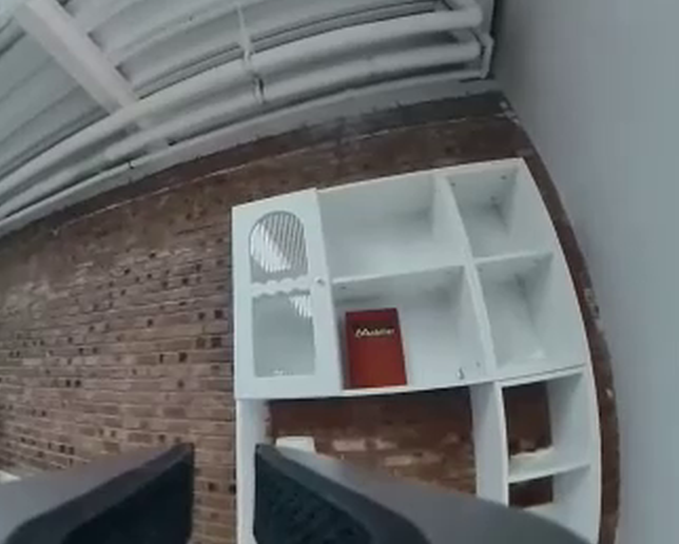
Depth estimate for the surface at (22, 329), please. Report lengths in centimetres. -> Estimated at 135.8 cm.
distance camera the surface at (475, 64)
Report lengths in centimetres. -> Depth: 146.7 cm.
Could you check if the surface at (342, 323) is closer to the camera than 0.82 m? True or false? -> false
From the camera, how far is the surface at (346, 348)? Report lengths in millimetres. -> It's 1071 mm away.
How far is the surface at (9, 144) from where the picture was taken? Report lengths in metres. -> Close to 1.412 m.
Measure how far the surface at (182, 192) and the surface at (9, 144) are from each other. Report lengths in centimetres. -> The distance is about 154.8 cm.
